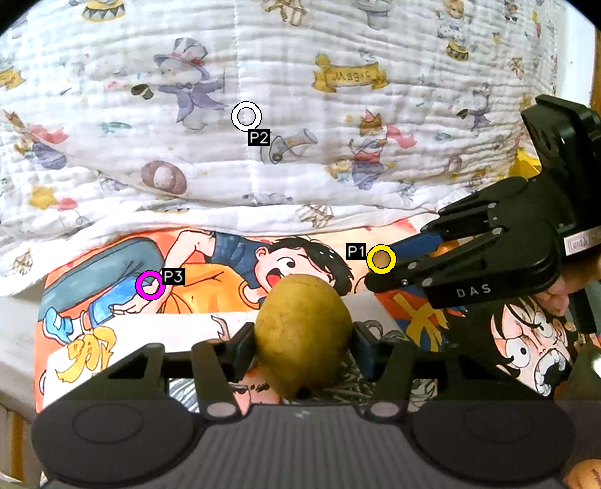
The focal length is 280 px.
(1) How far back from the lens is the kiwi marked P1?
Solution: 21.8 cm
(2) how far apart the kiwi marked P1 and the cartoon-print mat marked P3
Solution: 18.1 cm
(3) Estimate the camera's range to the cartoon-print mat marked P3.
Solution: 18.3 cm
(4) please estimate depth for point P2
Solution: 18.5 cm
